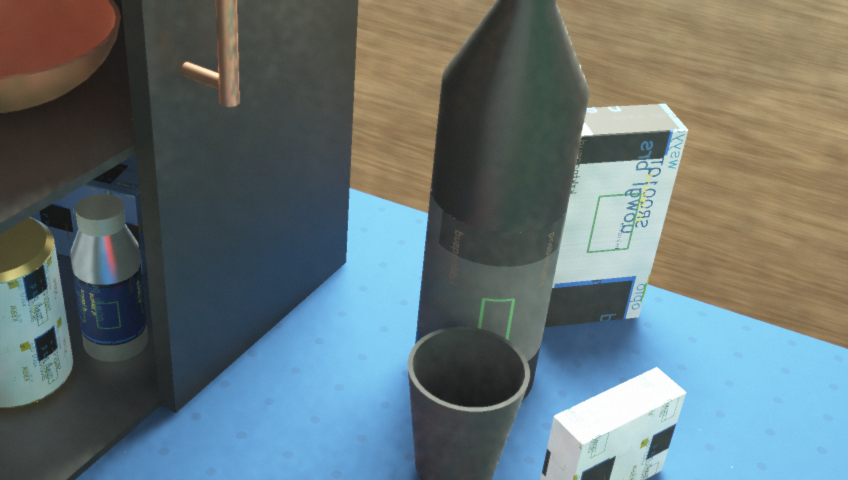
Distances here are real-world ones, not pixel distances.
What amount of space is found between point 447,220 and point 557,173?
7.5 centimetres

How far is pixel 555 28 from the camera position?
1.917 feet

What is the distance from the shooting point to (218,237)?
66.4cm

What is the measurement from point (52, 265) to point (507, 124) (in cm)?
29.7

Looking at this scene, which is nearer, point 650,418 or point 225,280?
point 650,418

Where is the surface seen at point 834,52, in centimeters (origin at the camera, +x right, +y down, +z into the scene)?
(37.9, -17.3, 96.6)

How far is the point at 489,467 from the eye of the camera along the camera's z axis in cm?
65.2

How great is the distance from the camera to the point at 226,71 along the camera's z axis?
0.552 metres

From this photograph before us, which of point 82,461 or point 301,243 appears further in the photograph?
point 301,243

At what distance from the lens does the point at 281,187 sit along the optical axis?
711 millimetres

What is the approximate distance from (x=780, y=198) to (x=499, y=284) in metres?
0.522

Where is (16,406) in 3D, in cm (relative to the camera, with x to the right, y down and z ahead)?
(-26.4, 10.8, 67.9)

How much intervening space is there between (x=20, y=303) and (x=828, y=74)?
738 millimetres

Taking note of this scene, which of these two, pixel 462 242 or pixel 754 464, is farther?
pixel 754 464

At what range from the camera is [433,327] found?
0.697 metres

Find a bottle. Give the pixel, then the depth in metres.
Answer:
[108, 280], 0.684 metres

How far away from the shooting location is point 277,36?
641 mm

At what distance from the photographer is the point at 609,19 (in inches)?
40.97
